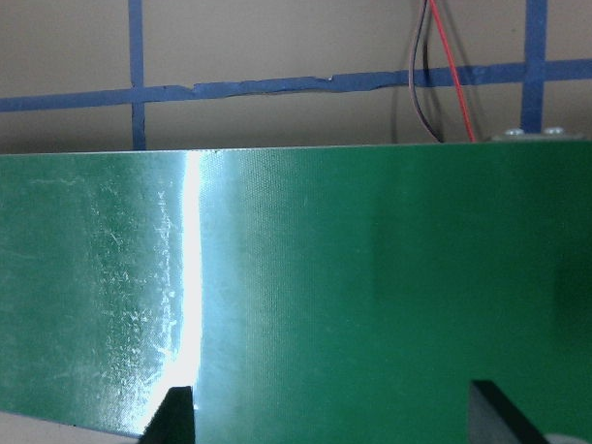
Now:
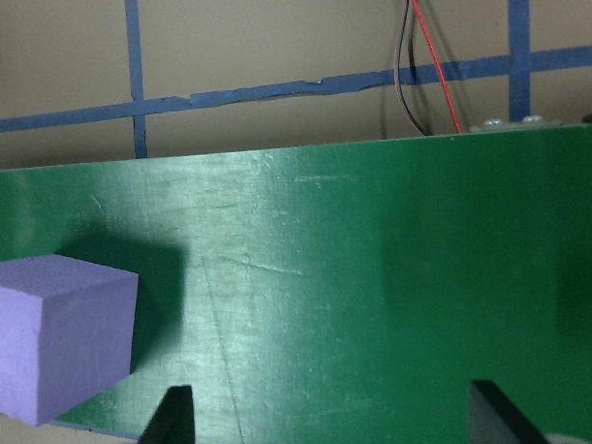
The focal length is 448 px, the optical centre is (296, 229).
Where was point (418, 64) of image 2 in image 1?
[431, 67]
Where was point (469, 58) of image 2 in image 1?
[484, 64]
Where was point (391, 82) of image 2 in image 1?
[405, 84]
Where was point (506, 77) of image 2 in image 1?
[519, 84]
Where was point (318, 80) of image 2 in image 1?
[328, 77]
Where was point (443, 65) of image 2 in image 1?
[457, 69]
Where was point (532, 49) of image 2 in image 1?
[547, 59]
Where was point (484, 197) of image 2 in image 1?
[502, 207]
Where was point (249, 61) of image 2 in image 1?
[257, 53]
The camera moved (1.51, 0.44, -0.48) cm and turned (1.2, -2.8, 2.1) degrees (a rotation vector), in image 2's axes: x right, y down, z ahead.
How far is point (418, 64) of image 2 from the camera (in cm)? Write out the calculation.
Same point in image 1: (431, 67)
Lens distortion: small
Corrected for the turn = (431, 67) rotated by (-1.2, 2.8, -2.1) degrees = (448, 70)
Disparity in x = 448 - 418 = 30 px
Pixels from centre = 448 - 296 = 152 px
Depth = (focal length * move right - pixels from centre * move ahead) / disparity = (448 * 1.51 - 152 * (-0.48)) / 30 = (676.48 - (-72.96)) / 30 = 749.44 / 30 = 25.0 cm
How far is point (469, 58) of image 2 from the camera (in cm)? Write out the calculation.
Same point in image 1: (484, 64)
Lens distortion: small
Corrected for the turn = (484, 64) rotated by (-1.2, 2.8, -2.1) degrees = (503, 64)
Disparity in x = 503 - 469 = 34 px
Pixels from centre = 503 - 296 = 207 px
Depth = (focal length * move right - pixels from centre * move ahead) / disparity = (448 * 1.51 - 207 * (-0.48)) / 34 = (676.48 - (-99.36)) / 34 = 775.84 / 34 = 22.8 cm
